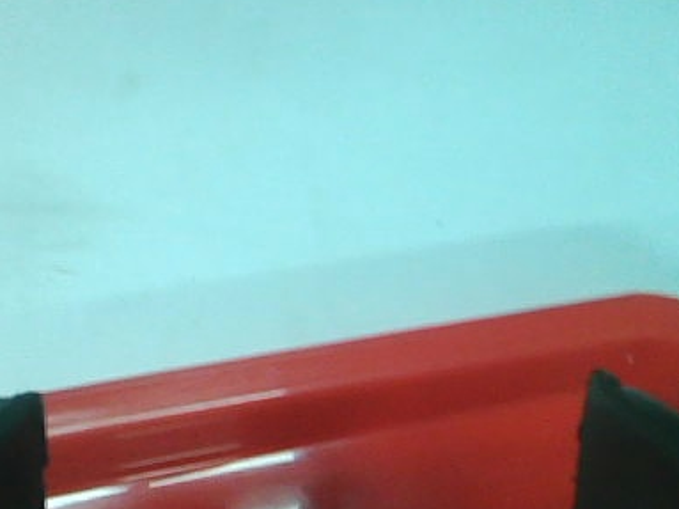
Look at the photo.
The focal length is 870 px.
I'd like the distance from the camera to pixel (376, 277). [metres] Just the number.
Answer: 0.298
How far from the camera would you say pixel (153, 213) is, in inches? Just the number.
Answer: 11.5
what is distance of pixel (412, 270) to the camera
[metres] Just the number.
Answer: 0.300
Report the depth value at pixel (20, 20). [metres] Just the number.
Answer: 0.305
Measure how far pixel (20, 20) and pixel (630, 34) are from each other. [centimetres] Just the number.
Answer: 22.9
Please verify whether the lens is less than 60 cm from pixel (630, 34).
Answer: yes
